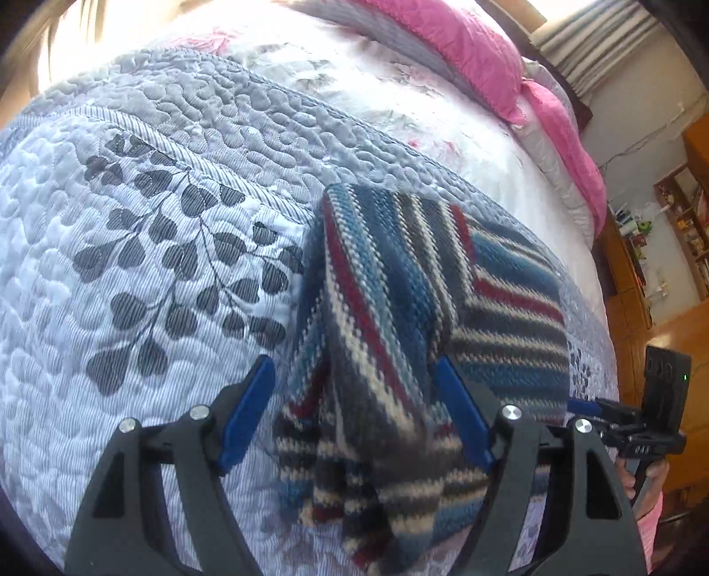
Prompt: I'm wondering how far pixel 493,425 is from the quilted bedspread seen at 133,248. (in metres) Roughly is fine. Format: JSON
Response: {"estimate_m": 0.19}

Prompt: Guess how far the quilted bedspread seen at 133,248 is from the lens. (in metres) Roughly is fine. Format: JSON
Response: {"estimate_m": 0.12}

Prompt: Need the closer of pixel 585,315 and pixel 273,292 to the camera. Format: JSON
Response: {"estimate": "pixel 273,292"}

